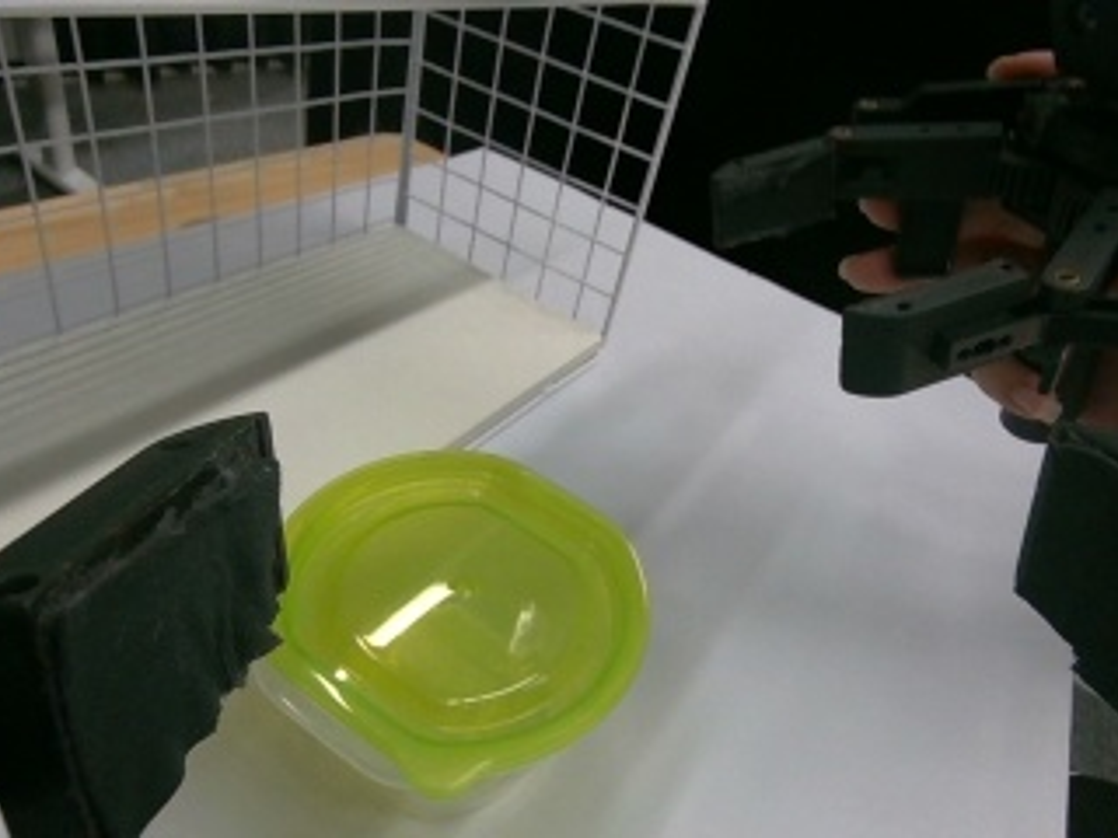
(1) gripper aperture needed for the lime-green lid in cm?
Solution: About 10.1 centimeters.
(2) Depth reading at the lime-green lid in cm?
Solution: About 20.5 centimeters.
